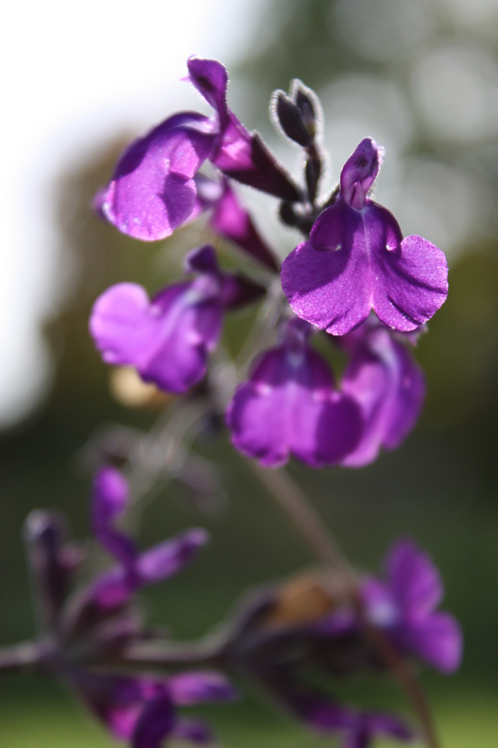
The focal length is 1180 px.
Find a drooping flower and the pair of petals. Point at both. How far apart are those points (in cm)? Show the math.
Drooping flower: at (181, 156), depth ≈ 11.1 cm
Pair of petals: at (363, 261), depth ≈ 10.5 cm
Difference in the image plane ≈ 2.0 cm
Depth difference = 11.1 - 10.5 = 0.6 cm
Total distance = √(difference in the image plane² + depth difference²) = √(2.0² + 0.6²) = 2.1 cm
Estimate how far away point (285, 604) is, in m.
0.15
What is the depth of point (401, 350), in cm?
12.6
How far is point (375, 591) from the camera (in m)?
0.16
